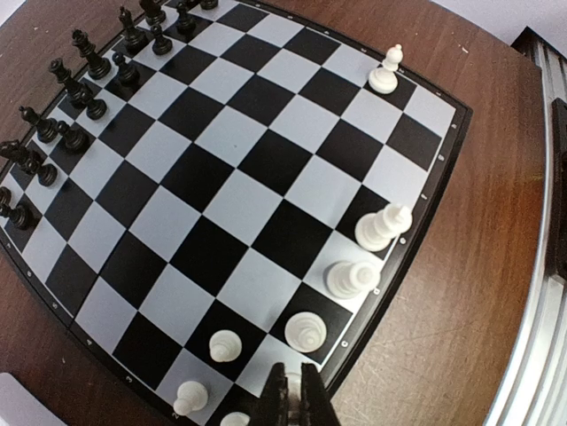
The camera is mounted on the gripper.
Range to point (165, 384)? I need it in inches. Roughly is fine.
5 inches
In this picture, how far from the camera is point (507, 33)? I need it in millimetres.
272 millimetres
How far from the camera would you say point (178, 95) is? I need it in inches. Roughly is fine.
7 inches
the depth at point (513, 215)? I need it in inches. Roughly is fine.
7 inches
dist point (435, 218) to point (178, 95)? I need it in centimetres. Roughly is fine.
19 centimetres
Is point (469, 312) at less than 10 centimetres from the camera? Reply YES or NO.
NO
